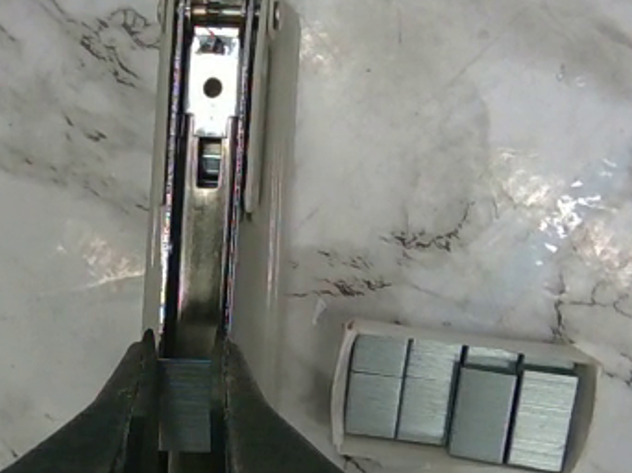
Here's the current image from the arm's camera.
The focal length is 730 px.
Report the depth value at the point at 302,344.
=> 185 mm, roughly.
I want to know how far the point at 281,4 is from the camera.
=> It's 175 mm away.
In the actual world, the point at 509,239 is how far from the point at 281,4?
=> 78 mm
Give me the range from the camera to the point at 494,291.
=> The depth is 183 mm.
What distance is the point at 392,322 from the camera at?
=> Somewhere near 184 mm.
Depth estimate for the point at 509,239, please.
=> 181 mm.
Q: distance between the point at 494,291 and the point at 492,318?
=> 7 mm or so.
